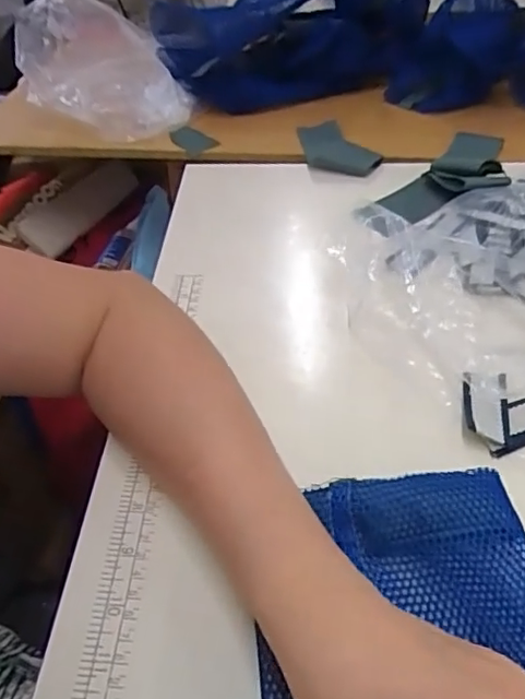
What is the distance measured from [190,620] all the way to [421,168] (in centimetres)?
44.9

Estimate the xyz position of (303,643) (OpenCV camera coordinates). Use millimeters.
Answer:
(16, 111, 230)

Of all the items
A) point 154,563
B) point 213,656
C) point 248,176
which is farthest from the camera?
point 248,176

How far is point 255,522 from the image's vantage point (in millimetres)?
267

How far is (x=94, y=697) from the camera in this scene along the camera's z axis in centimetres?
27.8

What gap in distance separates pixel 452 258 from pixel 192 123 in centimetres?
34.2

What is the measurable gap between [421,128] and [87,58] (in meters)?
0.36

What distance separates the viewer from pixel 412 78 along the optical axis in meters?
0.69

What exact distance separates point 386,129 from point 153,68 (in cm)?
25.8

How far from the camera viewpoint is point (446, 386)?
0.39 metres

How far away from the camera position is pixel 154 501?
1.133 feet

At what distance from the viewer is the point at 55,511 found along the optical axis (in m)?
0.76

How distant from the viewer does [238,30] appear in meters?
0.72

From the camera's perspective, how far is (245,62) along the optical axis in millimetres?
696

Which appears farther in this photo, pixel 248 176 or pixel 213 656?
pixel 248 176

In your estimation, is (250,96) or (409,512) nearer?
(409,512)

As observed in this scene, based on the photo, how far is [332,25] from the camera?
25.58 inches

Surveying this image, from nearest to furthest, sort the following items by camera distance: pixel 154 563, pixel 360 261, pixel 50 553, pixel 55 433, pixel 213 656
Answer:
pixel 213 656 → pixel 154 563 → pixel 360 261 → pixel 55 433 → pixel 50 553

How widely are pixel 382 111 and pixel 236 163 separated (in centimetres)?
20.0

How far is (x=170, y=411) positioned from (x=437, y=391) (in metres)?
0.18

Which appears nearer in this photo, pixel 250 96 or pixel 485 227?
pixel 485 227

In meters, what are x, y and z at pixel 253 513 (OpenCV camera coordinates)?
(-0.004, 0.073, 0.270)

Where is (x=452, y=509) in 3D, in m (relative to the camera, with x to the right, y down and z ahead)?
(0.095, 0.080, 0.305)
